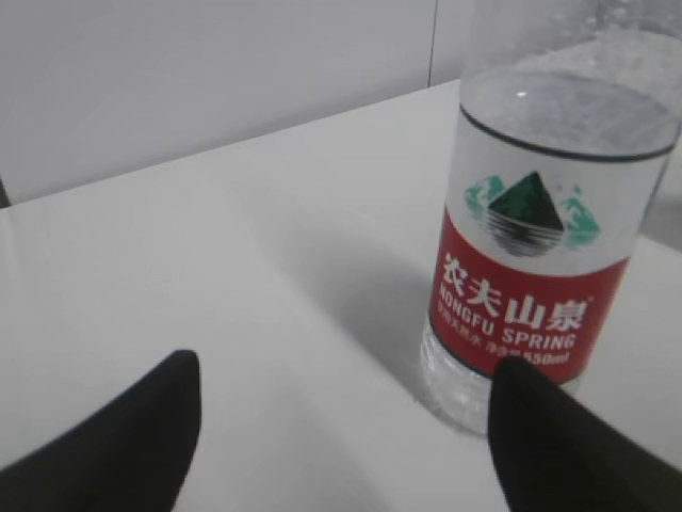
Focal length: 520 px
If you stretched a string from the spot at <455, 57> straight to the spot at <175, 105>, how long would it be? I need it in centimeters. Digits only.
31.3

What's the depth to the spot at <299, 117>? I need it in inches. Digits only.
18.1

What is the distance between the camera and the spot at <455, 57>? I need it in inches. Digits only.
21.9

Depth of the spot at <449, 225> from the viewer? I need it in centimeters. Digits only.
17.7

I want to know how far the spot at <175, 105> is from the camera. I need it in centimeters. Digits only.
38.0

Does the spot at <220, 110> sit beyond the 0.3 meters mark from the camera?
yes

